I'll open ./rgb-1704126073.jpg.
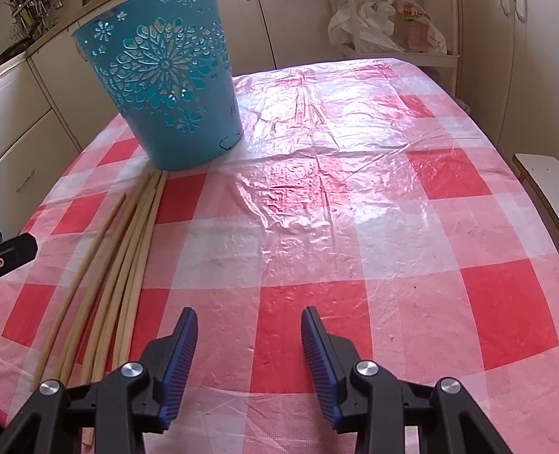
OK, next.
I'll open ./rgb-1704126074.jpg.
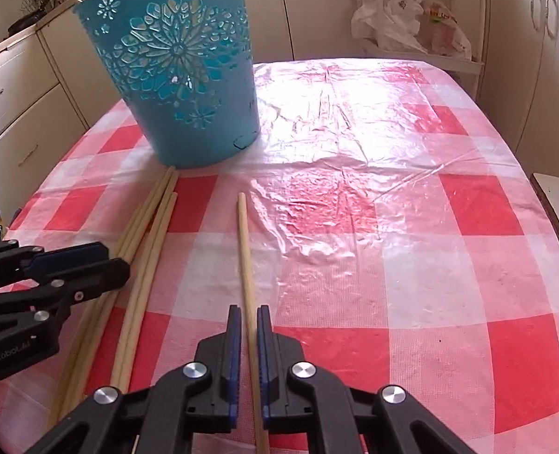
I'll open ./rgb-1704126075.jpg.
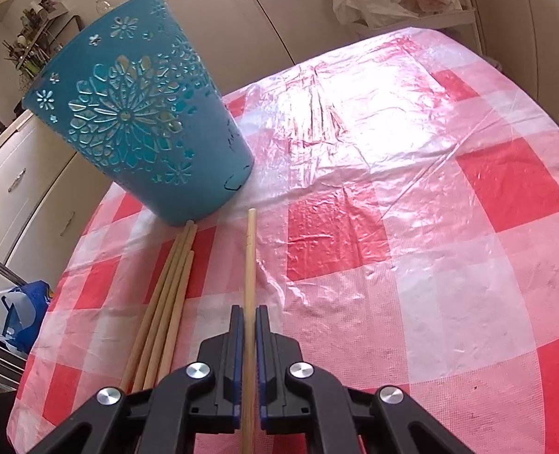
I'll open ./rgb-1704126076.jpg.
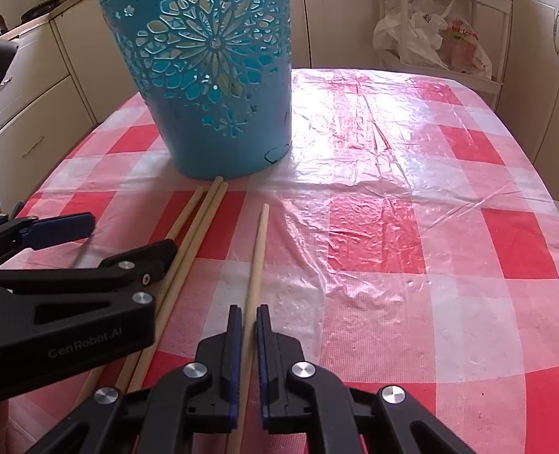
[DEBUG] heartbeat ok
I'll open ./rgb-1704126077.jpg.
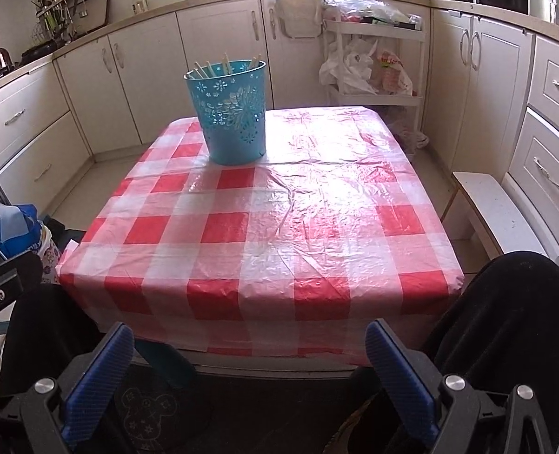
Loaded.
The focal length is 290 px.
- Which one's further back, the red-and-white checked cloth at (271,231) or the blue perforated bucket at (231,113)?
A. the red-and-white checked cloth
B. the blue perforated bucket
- B
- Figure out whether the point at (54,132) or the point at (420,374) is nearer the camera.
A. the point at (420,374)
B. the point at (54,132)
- A
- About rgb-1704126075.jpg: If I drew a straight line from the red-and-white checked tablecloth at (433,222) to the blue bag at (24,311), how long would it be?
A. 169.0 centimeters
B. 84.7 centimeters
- B
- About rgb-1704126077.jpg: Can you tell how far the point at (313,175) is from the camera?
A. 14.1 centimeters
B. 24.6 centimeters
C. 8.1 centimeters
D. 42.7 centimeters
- D
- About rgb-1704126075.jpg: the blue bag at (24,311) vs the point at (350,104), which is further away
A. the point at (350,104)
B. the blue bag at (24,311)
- B
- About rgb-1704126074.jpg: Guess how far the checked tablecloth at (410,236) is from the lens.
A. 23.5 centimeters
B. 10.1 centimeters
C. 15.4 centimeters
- C
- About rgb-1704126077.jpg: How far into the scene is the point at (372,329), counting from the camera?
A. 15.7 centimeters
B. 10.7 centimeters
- B
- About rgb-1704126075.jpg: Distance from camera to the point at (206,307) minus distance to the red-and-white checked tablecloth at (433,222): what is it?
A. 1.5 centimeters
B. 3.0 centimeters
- B
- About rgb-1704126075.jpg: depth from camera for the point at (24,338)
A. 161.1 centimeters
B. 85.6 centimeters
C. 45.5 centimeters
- C
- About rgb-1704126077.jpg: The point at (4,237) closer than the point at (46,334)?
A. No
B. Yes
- A
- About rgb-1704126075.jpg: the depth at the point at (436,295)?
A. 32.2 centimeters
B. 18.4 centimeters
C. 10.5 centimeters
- C
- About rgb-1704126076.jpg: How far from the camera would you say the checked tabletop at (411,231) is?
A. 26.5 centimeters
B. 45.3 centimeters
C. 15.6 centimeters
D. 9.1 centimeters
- C
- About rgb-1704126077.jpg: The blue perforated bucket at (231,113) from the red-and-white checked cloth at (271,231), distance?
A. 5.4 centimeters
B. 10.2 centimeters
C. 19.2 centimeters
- C
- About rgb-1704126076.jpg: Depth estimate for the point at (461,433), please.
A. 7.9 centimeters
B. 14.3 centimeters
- A
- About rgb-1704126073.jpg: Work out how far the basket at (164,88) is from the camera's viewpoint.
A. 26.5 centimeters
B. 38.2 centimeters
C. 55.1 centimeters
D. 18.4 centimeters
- D
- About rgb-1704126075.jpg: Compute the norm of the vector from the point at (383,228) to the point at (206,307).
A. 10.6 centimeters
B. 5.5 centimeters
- A
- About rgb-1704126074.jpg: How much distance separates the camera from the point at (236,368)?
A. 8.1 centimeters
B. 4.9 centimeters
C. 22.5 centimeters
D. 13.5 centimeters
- A
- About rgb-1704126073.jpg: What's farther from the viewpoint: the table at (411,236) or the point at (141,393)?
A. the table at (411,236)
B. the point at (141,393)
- A
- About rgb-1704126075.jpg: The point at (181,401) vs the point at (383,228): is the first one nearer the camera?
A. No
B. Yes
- B
